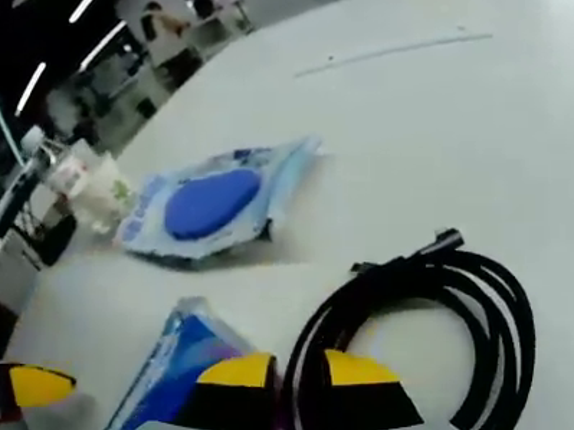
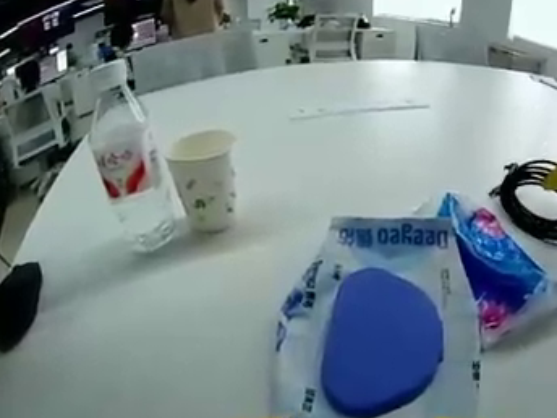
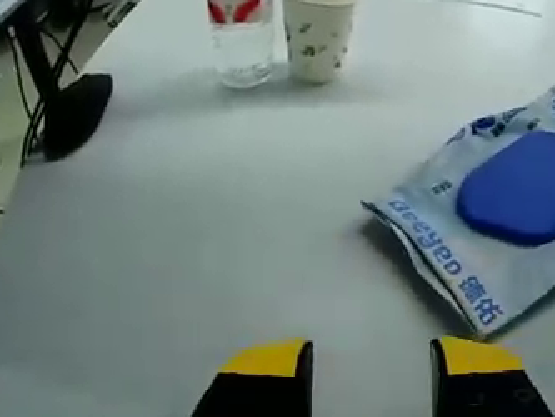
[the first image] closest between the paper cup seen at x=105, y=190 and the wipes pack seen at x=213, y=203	the wipes pack
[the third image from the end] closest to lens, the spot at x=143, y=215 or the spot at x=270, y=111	the spot at x=143, y=215
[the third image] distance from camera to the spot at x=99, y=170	0.253 m
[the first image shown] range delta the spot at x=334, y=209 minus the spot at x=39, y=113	-3.069 m
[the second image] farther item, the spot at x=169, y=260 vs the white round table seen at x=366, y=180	the white round table seen at x=366, y=180
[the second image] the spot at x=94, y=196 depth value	0.442 m
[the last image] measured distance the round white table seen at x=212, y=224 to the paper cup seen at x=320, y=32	0.166 m
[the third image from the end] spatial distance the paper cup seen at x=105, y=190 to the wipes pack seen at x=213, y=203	0.143 m
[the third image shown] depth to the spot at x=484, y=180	0.196 m
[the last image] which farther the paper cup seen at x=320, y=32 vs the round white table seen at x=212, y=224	the paper cup
